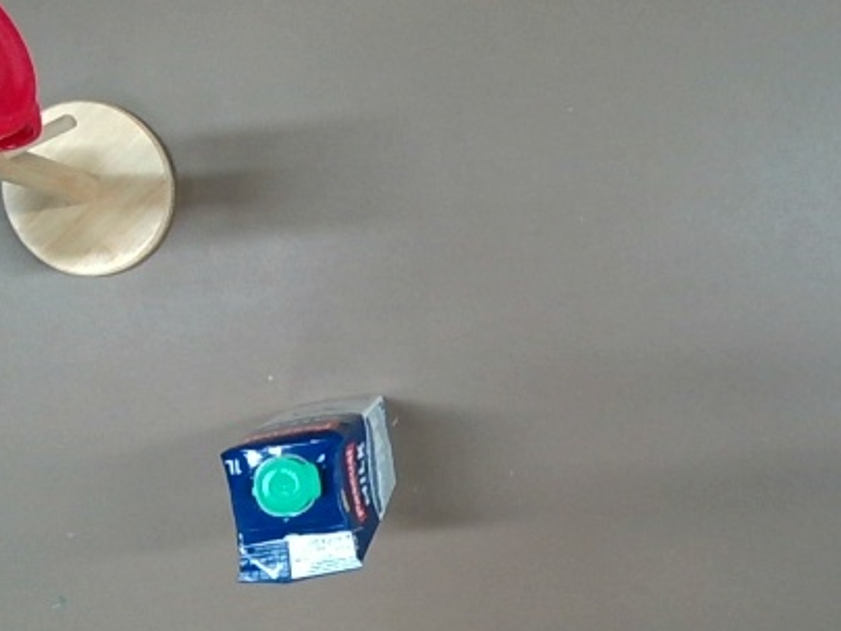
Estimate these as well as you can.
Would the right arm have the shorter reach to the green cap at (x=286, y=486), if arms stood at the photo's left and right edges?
no
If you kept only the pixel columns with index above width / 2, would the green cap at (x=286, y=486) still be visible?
no
